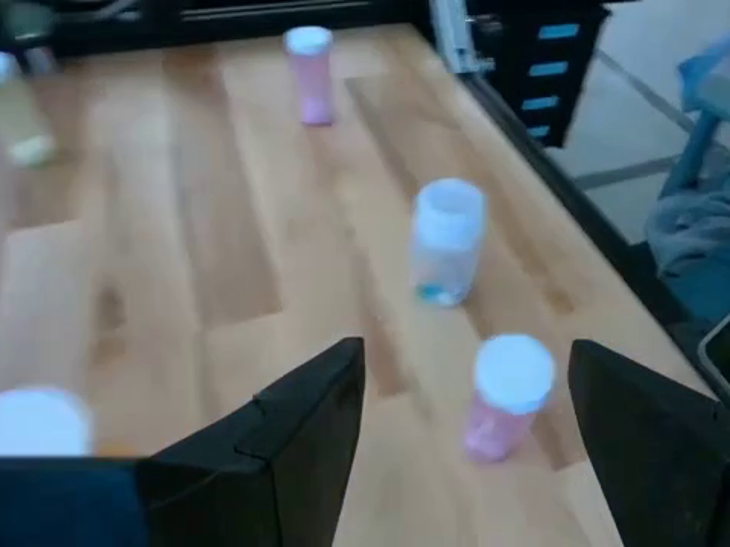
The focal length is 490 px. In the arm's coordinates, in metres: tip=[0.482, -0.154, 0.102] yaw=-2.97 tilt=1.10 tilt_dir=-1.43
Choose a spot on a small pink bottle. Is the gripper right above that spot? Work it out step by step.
Small pink bottle: pixel (504, 398)
Where the gripper would land: (443, 520)
Error right in the image ~ 0.017 m
Error up in the image ~ 0.020 m
Image right, in the arm's axes = (cos(yaw), sin(yaw)) = (cos(-2.97), sin(-2.97)) = (-0.985, -0.171)
Image up, in the arm's axes = (-sin(yaw), cos(yaw)) = (0.171, -0.985)
Move = error right * image right + error up * image up = 0.017 * (-0.985, -0.171) + 0.020 * (0.171, -0.985) = (-0.013, -0.023) m
Target = tip + move = (0.482, -0.154) + (-0.013, -0.023) = (0.469, -0.177) m
Length of the move = sqrt((-0.013)**2 + (-0.023)**2) = 0.026 m
Lined up (within 0.02 m)? 0.026 >= 0.02, so no
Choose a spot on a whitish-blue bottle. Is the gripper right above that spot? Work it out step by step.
Whitish-blue bottle: pixel (447, 242)
Where the gripper would land: (443, 520)
Error right in the image ~ 0.000 m
Error up in the image ~ 0.100 m
Image right, in the arm's axes = (cos(yaw), sin(yaw)) = (cos(-2.97), sin(-2.97)) = (-0.985, -0.171)
Image up, in the arm's axes = (-sin(yaw), cos(yaw)) = (0.171, -0.985)
Move = error right * image right + error up * image up = 0.000 * (-0.985, -0.171) + 0.100 * (0.171, -0.985) = (0.017, -0.099) m
Target = tip + move = (0.482, -0.154) + (0.017, -0.099) = (0.499, -0.253) m
Length of the move = sqrt(0.017**2 + (-0.099)**2) = 0.100 m
Lined up (within 0.02 m)? 0.100 >= 0.02, so no
